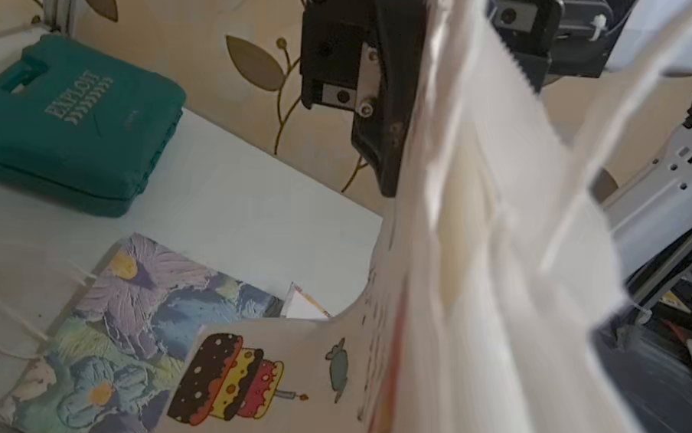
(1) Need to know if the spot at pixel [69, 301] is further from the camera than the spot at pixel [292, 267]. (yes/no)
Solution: No.
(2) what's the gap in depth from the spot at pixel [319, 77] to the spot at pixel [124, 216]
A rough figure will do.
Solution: The spot at pixel [124, 216] is farther from the camera than the spot at pixel [319, 77] by 34cm.
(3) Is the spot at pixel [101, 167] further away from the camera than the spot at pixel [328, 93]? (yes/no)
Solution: Yes.
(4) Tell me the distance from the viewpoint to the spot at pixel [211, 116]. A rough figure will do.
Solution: In this image, the depth of the spot at pixel [211, 116] is roughly 87cm.
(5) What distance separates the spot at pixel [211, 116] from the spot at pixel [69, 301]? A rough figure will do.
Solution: The real-world distance between the spot at pixel [211, 116] and the spot at pixel [69, 301] is approximately 47cm.
